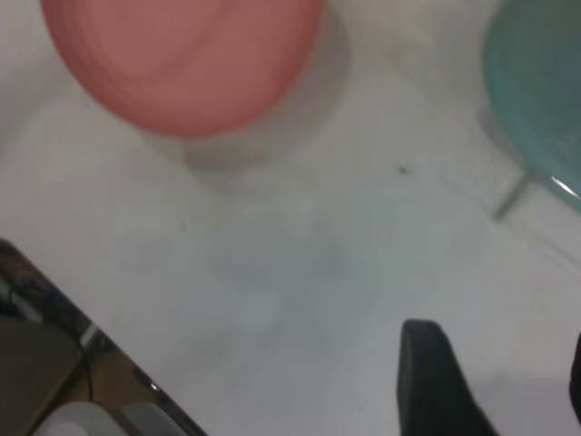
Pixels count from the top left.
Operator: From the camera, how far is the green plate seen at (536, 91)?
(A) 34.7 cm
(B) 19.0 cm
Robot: A
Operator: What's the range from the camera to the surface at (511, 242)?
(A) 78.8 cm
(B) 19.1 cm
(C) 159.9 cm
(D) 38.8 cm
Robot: D
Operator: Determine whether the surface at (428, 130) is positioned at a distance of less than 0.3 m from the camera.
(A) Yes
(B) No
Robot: B
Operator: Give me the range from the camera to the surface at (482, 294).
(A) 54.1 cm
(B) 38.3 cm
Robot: B
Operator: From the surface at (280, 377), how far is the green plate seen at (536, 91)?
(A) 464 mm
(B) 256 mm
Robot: B
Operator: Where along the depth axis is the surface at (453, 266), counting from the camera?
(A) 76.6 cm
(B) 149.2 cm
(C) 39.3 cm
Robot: C
